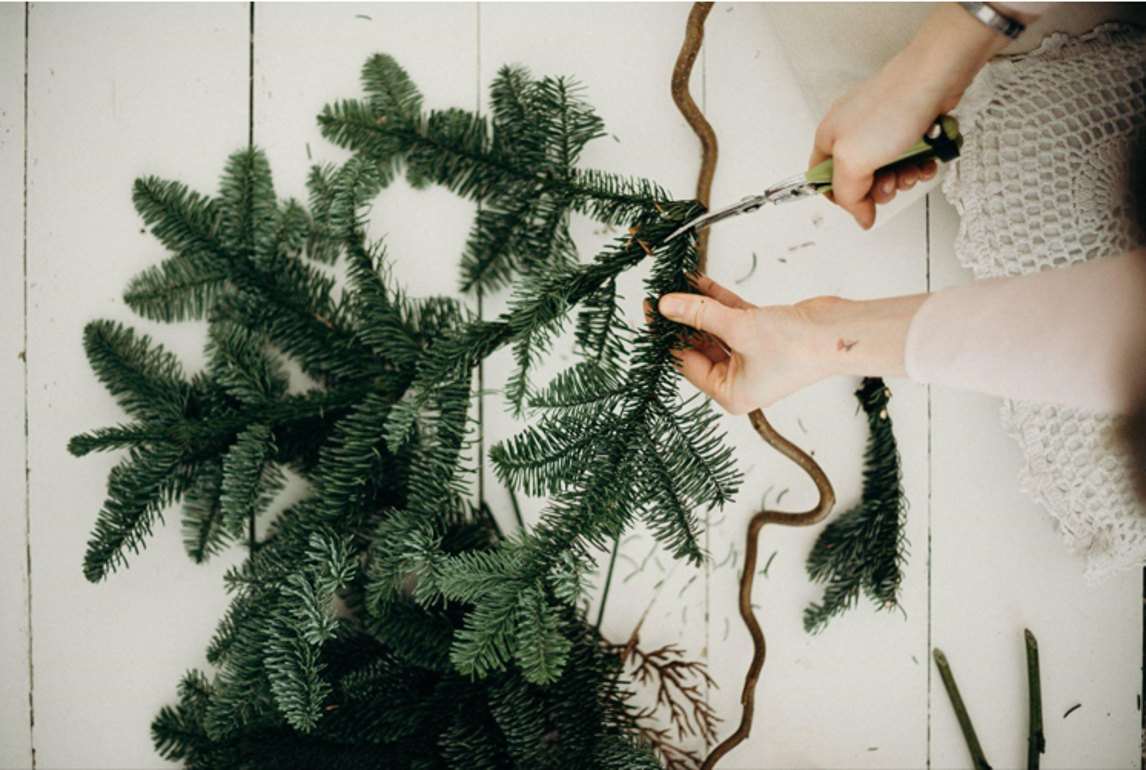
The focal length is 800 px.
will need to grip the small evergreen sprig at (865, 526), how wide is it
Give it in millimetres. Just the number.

56

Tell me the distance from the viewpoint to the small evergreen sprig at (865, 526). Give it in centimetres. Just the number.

61.2

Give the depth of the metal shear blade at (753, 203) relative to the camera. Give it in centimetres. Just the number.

45.5

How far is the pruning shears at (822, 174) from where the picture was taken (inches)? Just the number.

18.5

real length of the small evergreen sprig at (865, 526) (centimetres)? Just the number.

19.1

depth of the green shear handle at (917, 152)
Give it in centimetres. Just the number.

44.8

